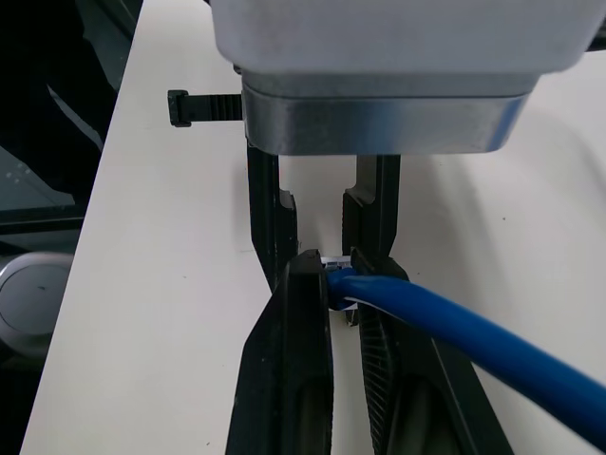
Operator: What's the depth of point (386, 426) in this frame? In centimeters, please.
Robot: 6.5 cm
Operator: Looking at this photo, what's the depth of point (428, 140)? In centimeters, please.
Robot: 6.4 cm
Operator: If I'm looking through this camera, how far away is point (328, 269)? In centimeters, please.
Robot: 11.0 cm
